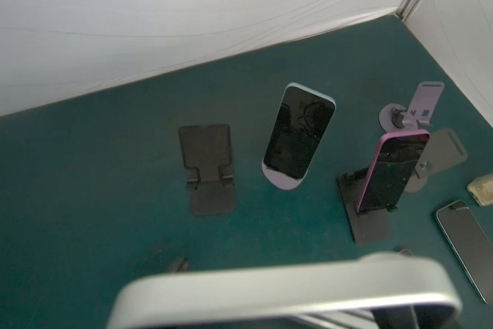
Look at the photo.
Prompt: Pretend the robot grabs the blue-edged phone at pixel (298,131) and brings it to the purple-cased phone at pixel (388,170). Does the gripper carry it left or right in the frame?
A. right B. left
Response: A. right

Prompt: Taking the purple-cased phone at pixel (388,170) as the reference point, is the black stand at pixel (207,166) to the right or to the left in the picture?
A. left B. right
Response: A. left

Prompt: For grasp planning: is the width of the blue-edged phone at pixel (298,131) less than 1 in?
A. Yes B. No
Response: B. No

